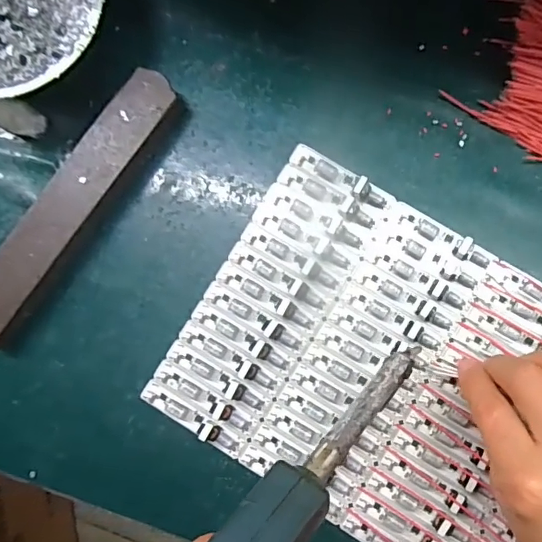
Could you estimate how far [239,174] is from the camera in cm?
34.3

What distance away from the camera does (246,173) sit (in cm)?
34.2

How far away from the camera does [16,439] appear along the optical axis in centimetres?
35.4

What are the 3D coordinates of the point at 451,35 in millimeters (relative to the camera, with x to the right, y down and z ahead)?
(120, -149, 324)

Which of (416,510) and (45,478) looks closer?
(416,510)

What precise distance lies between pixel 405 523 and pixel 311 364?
114mm

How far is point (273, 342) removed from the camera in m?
0.310

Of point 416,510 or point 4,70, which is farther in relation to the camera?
point 4,70

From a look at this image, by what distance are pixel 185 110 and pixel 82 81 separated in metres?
0.071

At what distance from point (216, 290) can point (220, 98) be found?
0.129 metres

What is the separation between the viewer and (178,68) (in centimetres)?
36.9

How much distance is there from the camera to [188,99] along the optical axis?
362mm

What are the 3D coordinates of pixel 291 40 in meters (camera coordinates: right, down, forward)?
(0.019, -0.149, 0.354)

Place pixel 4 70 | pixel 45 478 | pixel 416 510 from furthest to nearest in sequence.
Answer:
1. pixel 4 70
2. pixel 45 478
3. pixel 416 510

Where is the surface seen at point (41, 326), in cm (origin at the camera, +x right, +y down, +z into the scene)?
(-14.6, 4.1, 35.7)

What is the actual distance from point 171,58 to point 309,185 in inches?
5.12

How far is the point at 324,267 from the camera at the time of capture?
0.311 m

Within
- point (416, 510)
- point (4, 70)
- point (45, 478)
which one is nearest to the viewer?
point (416, 510)

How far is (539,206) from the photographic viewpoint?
0.291 metres

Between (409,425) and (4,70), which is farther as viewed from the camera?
(4,70)

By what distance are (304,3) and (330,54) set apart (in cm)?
3.9

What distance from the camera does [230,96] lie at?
35.6 cm

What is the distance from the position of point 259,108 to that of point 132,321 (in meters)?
0.164
